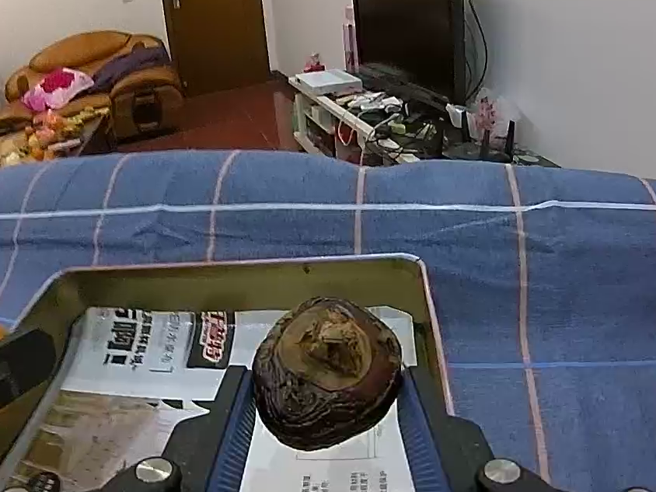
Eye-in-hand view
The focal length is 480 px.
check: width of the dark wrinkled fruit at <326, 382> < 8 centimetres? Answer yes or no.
yes
